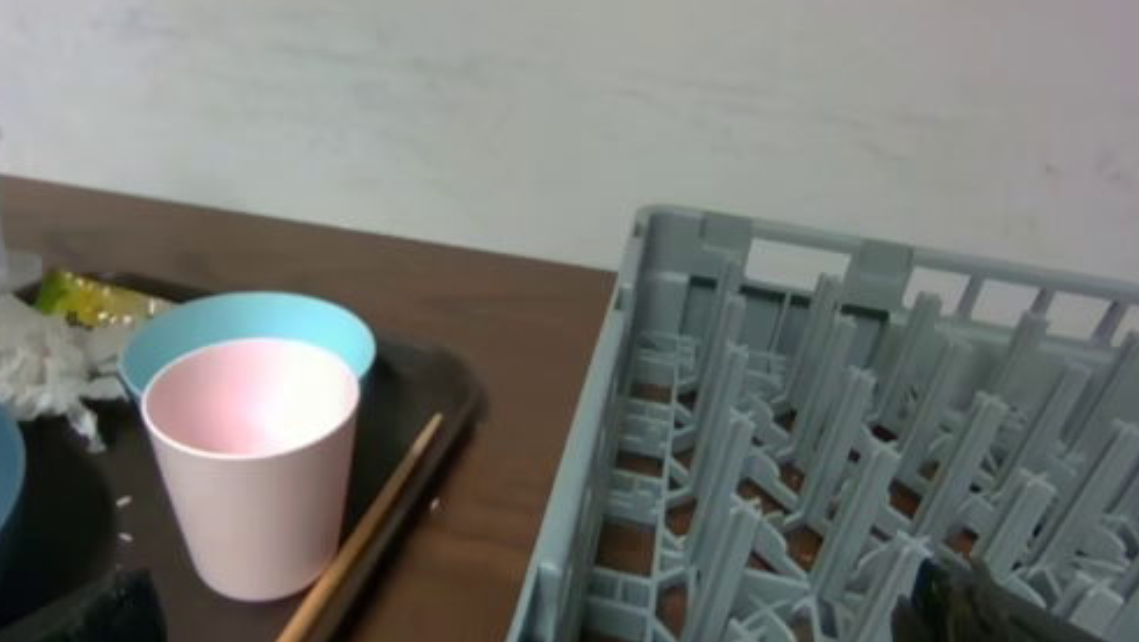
- Reading this photo left to right like a line of text, which comes first, the cup or the white tissue?
- The white tissue
- If a scanner bar swept this photo starting at its right side, which would it pass over sooner, the cup or the white tissue?
- The cup
